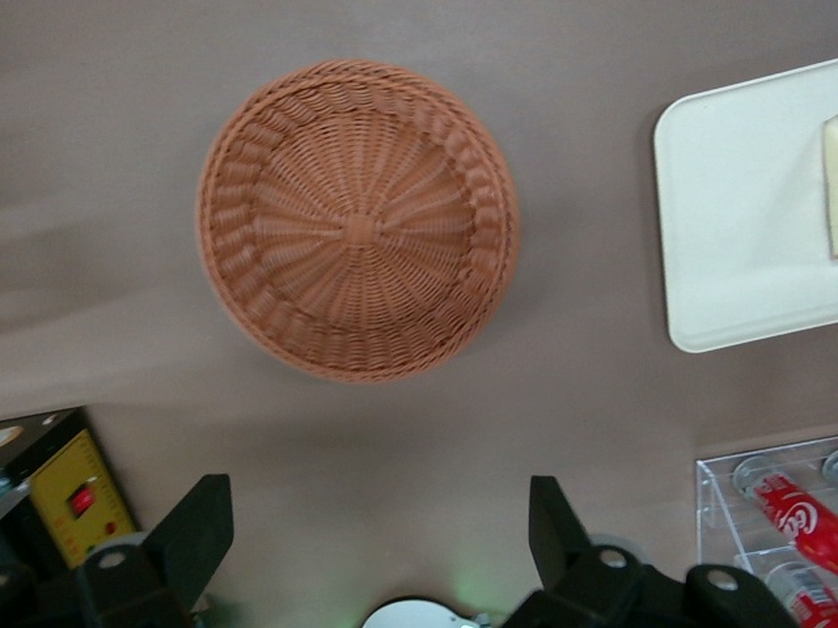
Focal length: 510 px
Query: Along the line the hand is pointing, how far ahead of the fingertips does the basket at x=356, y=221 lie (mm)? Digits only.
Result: 358
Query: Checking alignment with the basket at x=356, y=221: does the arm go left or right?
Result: left
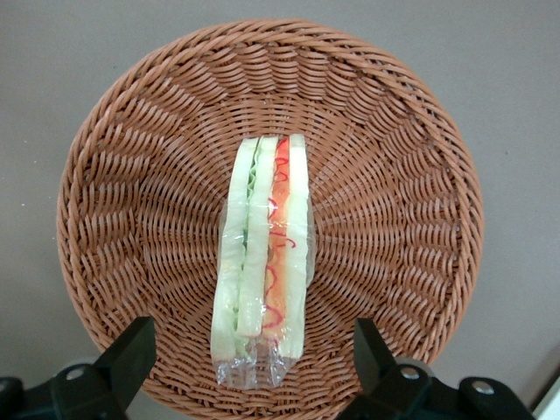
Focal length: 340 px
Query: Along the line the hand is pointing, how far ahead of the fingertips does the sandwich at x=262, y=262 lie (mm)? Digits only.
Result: 24
